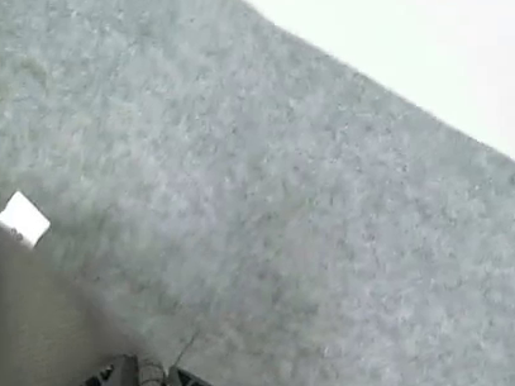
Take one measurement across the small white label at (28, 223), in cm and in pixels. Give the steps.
True span ≈ 1.9 cm
Edge pixels: (5, 205), (43, 235)
Span in the image = √((43 − 5)² + (235 − 205)²) = 48 px
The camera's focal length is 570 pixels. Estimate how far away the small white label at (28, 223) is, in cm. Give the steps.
Depth = focal length × true span ÷ span in the image = 570 × 1.9 ÷ 48 = 22.6 cm
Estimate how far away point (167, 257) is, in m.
0.25
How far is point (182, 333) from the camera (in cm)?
24.8
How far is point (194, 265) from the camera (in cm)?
25.7
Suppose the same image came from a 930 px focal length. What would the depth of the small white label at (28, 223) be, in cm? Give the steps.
Depth = focal length × true span ÷ span in the image = 930 × 1.9 ÷ 48 = 36.8 cm
